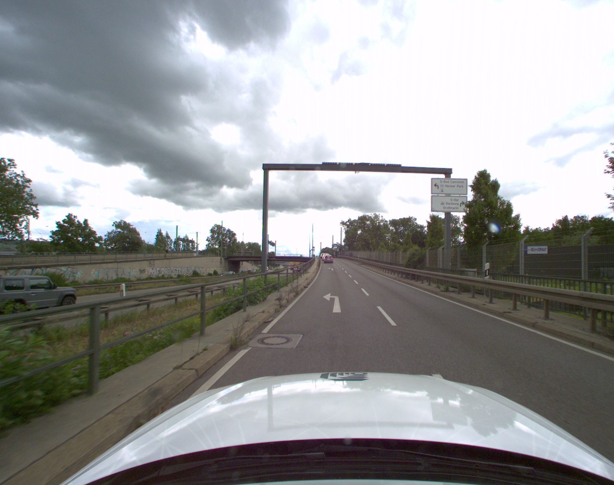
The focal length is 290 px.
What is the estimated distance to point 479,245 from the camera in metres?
13.1

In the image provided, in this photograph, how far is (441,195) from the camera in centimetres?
1687

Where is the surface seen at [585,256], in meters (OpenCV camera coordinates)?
(6.97, 0.33, 6.49)

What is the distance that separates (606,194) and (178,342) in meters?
9.37

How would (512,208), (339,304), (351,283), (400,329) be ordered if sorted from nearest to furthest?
(400,329) < (339,304) < (512,208) < (351,283)

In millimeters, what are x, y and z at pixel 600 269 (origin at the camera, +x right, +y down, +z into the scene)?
(6949, 609, 6053)

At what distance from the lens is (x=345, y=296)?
1241 centimetres

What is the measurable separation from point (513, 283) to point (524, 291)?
0.55 meters

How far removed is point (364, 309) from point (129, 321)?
7.60 metres

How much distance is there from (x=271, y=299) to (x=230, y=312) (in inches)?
69.1

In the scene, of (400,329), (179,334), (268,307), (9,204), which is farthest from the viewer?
(9,204)

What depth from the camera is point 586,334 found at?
498 cm

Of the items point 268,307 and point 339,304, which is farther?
point 339,304

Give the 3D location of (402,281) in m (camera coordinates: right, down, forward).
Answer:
(6.79, 2.73, 19.59)

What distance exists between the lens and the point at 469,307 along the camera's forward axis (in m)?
8.98

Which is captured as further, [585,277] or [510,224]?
[510,224]

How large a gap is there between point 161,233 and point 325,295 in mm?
83079

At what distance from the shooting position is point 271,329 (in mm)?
6659

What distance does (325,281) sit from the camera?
2052 cm

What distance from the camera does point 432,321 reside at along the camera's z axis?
695 cm

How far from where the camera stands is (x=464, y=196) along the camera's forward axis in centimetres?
1593

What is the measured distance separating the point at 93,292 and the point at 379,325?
25.3 m

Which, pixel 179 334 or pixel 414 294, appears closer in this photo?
pixel 179 334
